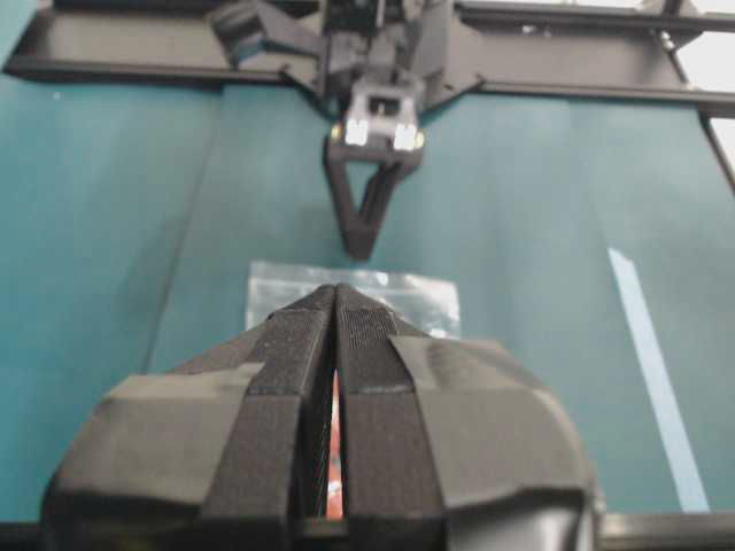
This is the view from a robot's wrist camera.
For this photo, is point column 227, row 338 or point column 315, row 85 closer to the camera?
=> point column 227, row 338
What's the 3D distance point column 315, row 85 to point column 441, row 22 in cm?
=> 12.8
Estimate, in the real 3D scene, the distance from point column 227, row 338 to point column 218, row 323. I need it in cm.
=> 1.5
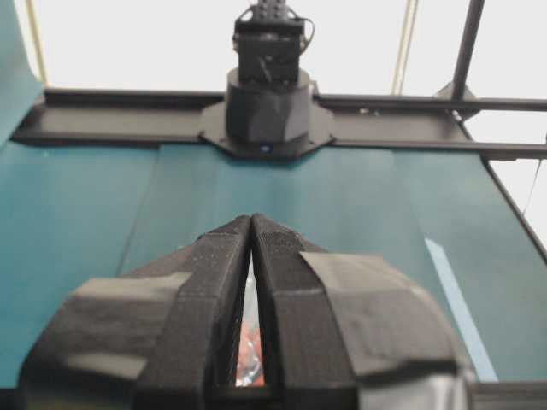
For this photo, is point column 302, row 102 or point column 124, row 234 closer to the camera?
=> point column 124, row 234
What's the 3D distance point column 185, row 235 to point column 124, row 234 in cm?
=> 6.7
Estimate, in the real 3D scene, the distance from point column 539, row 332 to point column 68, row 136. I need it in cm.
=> 63.0
